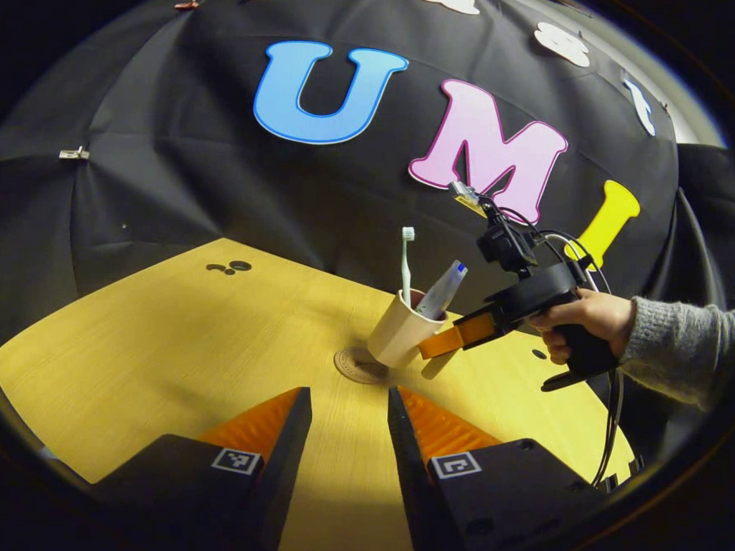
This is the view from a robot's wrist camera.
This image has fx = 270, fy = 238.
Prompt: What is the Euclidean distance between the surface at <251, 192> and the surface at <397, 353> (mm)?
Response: 536 millimetres

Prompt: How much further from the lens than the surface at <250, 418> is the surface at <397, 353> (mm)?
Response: 241 millimetres

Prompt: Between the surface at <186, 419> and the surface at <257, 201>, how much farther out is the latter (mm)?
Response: 405 millimetres

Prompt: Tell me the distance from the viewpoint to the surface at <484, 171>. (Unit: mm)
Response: 519 millimetres

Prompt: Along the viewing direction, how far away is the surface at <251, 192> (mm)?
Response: 585 millimetres

